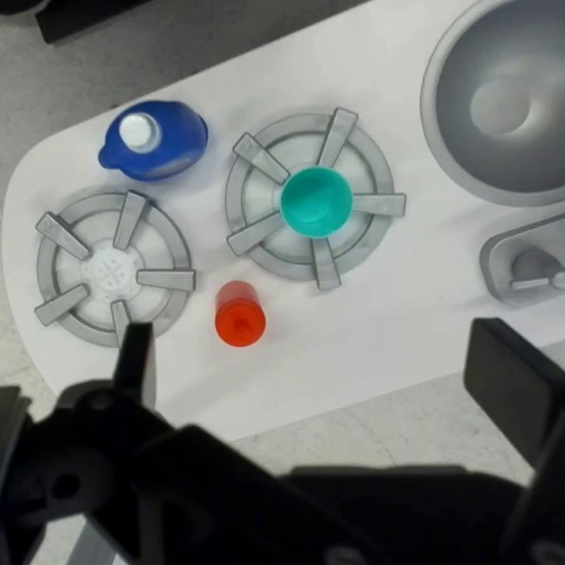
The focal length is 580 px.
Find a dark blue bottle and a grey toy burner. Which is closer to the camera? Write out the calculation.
Dark blue bottle: at (156, 134), depth ≈ 36.0 cm
Grey toy burner: at (118, 277), depth ≈ 47.7 cm
Depths: 36.0 < 47.7
Answer: dark blue bottle
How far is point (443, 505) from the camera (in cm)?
8.3
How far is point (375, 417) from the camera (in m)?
0.94
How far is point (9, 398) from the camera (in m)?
0.11
